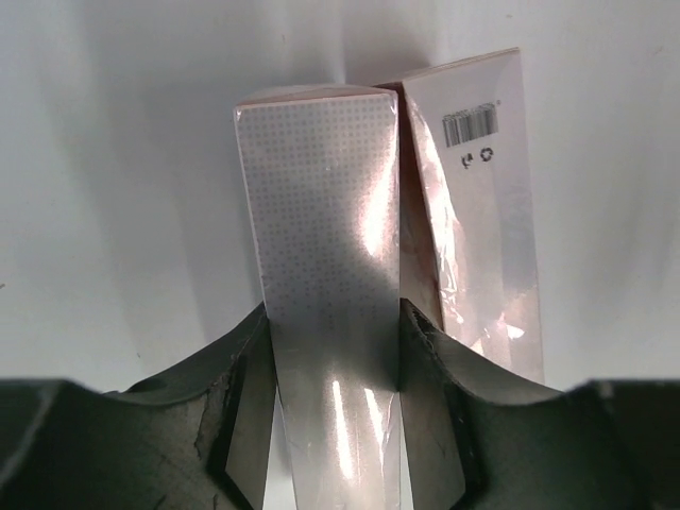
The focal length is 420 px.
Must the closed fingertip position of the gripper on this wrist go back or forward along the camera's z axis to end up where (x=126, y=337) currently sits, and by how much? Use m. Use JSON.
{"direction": "forward", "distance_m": 0.024}

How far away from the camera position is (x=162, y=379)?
7.9 cm

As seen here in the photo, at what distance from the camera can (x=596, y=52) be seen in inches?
7.63

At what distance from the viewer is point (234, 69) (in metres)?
0.153

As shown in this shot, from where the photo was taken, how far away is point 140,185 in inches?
6.16

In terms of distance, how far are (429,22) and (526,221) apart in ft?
0.298

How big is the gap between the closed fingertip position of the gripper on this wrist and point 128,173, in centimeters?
9.3

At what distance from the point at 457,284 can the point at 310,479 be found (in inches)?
3.45

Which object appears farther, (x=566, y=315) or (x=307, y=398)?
(x=566, y=315)

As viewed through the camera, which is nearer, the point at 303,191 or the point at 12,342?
the point at 303,191

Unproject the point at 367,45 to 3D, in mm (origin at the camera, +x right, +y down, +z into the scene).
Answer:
(9, -84, 163)

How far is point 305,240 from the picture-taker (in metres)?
0.118

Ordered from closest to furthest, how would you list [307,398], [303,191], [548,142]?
1. [303,191]
2. [307,398]
3. [548,142]

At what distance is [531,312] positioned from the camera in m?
0.159

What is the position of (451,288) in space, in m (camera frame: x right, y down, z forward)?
(0.037, 0.010, 0.143)

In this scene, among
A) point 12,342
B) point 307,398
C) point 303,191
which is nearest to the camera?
point 303,191

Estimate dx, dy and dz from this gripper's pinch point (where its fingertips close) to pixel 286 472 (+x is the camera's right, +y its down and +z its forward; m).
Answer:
(-0.029, 0.098, 0.074)

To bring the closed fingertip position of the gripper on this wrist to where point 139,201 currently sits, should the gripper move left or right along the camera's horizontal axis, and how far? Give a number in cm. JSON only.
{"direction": "left", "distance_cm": 7.6}

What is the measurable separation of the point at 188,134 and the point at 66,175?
4.5 centimetres

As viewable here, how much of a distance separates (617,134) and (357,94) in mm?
175

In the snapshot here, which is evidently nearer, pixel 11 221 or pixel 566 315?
pixel 11 221

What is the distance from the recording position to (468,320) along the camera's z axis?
0.151 metres

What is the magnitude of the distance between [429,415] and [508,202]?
80 millimetres

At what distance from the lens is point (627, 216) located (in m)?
0.234

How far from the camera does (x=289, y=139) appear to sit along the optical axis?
0.108 m

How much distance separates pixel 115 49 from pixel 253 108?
74 millimetres

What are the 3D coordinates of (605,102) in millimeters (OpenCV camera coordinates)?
(130, -77, 204)
